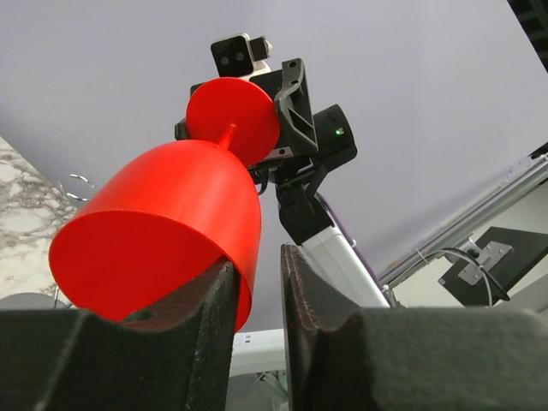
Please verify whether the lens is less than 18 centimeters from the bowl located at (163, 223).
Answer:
yes
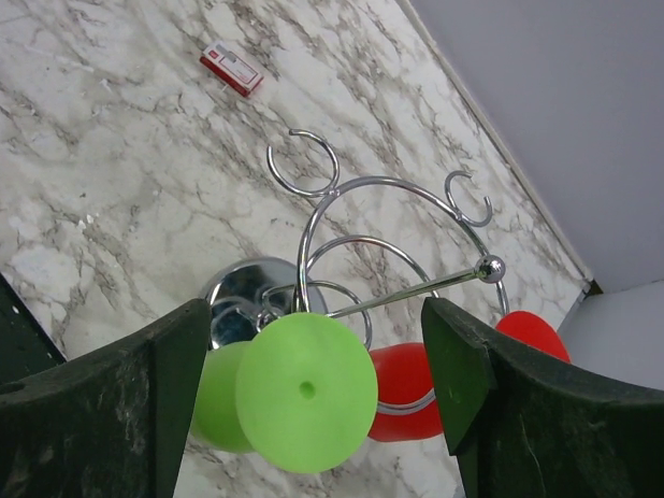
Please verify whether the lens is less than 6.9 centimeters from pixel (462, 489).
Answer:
no
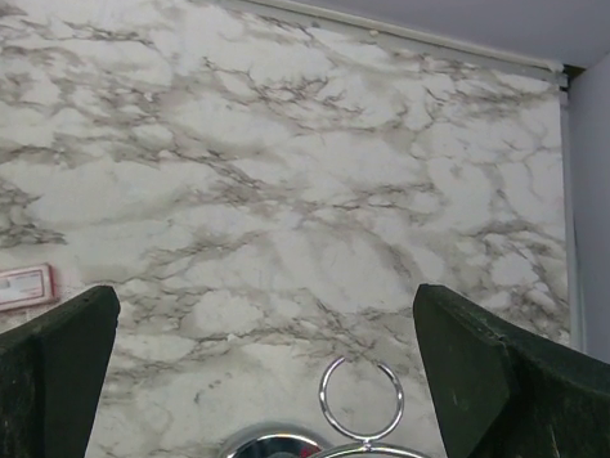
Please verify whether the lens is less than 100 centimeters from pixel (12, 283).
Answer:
yes
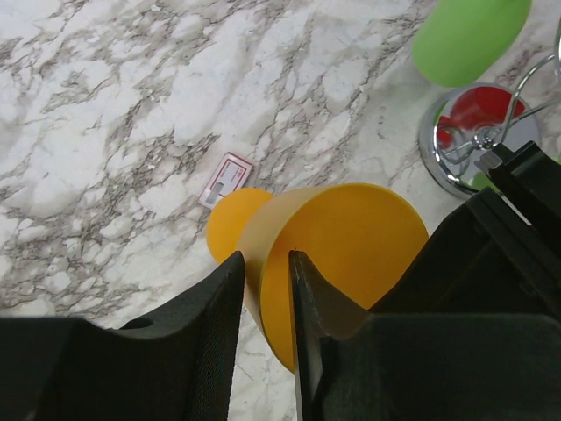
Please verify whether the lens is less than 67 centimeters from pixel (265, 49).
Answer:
yes
